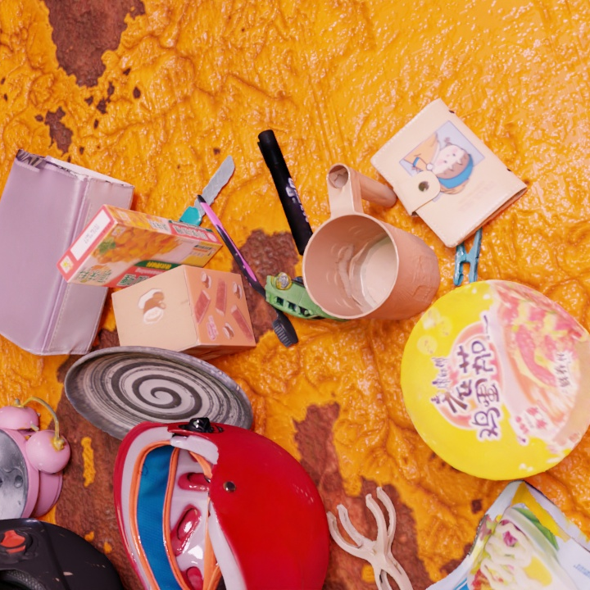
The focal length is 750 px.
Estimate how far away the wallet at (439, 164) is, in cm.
64.0
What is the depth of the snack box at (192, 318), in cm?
73.0
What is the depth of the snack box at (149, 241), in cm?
72.0
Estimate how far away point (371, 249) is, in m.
0.589
